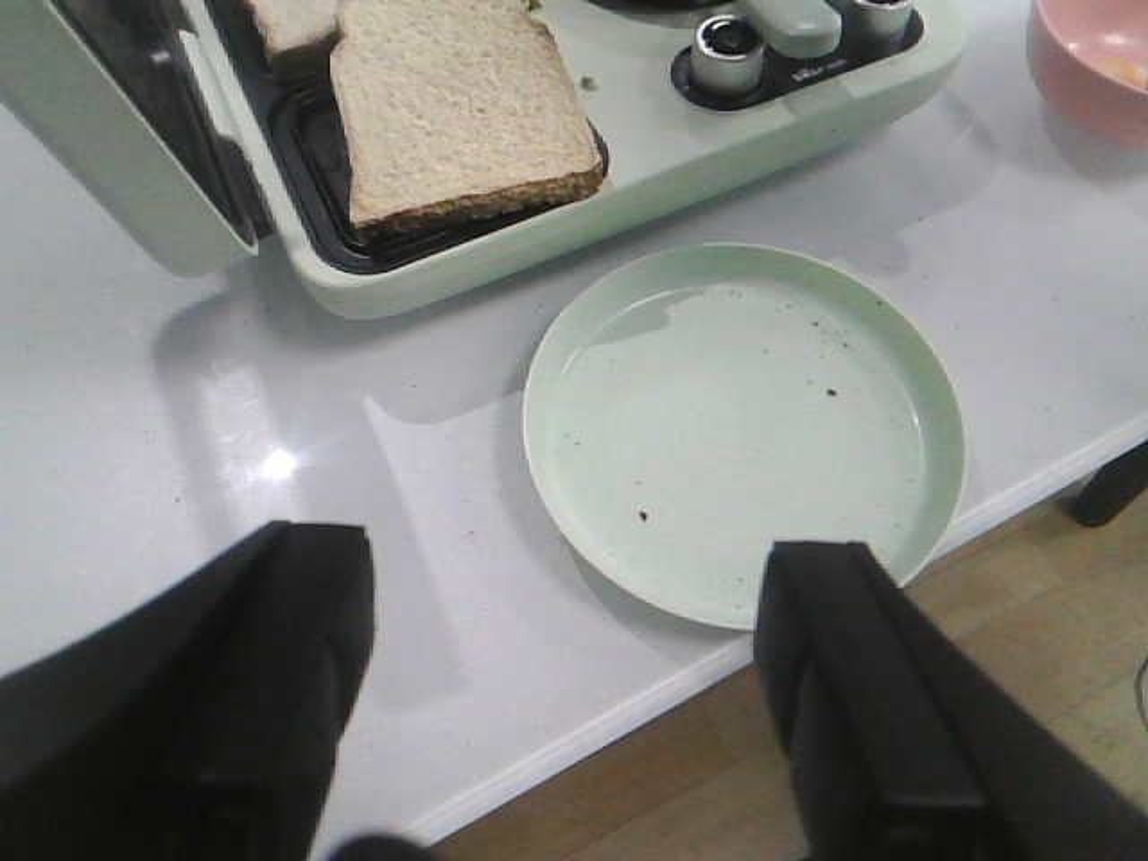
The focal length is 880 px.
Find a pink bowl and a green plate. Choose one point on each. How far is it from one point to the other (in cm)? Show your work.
Pink bowl: at (1105, 90), depth ≈ 42.4 cm
Green plate: at (730, 402), depth ≈ 39.3 cm
Gap across the image ≈ 23.7 cm
Depth gap = 42.4 - 39.3 = 3.1 cm
Distance = √(gap across the image² + depth gap²) = √(23.7² + 3.1²) = 23.9 cm
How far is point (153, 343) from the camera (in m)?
0.419
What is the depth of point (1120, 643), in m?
1.144
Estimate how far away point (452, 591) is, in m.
0.357
